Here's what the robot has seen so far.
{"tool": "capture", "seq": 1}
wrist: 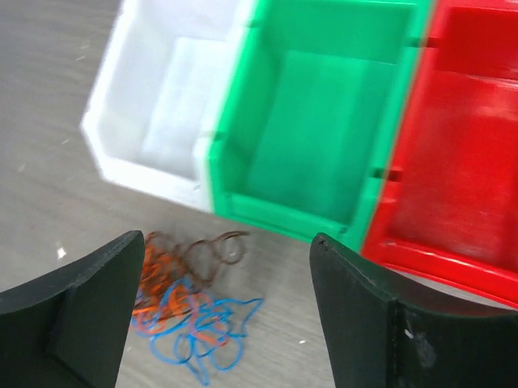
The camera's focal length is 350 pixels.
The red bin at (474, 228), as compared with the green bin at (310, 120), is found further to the right in the image.
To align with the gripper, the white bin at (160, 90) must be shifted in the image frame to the right.
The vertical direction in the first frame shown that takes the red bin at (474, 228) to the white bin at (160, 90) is up.
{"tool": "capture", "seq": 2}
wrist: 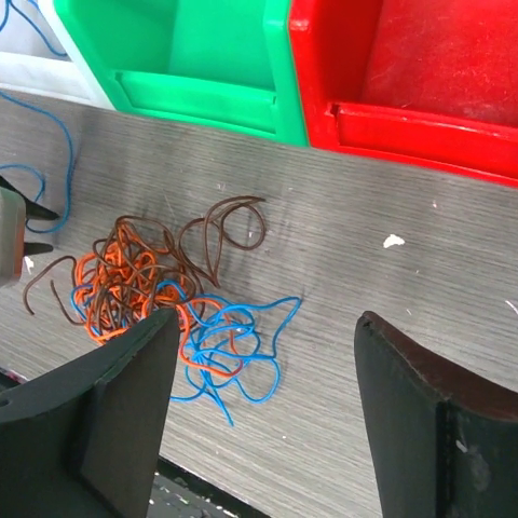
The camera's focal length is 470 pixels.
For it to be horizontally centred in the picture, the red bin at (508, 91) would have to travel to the left.
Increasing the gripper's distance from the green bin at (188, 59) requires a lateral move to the right.
